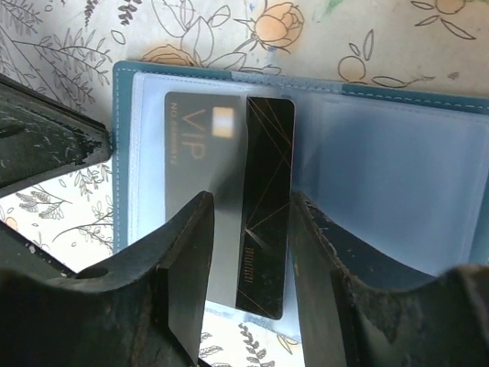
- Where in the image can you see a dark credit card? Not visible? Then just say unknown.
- (268, 202)
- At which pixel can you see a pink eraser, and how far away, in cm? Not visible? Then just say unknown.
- unknown
